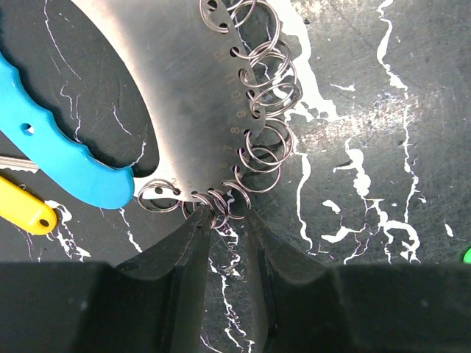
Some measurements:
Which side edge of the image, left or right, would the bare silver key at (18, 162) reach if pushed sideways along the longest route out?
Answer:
right
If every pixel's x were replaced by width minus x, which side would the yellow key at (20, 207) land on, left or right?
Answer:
right
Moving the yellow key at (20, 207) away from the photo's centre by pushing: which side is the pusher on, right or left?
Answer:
right
